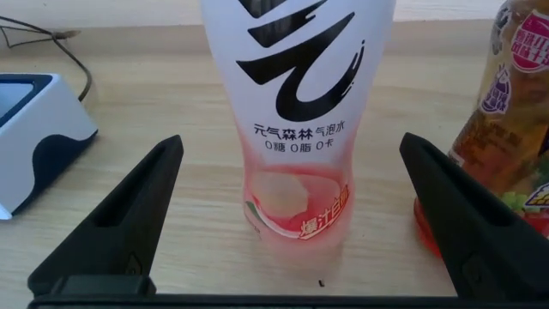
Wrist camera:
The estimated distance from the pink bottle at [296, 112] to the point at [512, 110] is 85mm.
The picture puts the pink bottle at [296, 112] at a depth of 95mm.
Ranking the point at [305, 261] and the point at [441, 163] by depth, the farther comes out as the point at [305, 261].
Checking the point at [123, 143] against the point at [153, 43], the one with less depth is the point at [123, 143].
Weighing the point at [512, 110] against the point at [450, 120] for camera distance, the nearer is the point at [512, 110].
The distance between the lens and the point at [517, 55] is 101mm.
